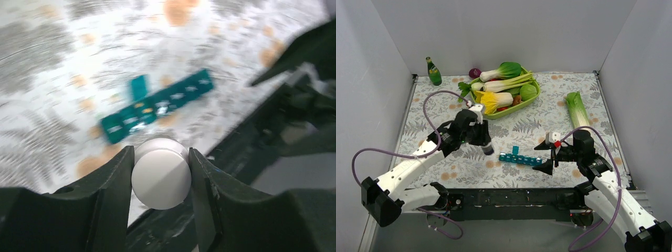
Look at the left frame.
**Question:** Are the camera and the pill organiser at (158, 107) separated by more than 0.67m?
**Answer:** no

**Question:** is the camera less than 0.89m away from point (285, 21)
**Answer:** yes

**Question:** Relative to the camera, is point (144, 192) farther off than point (313, 168)?
**Answer:** no

**Question:** quick q: point (58, 121) under 0.17m from the cam?
**Answer:** no

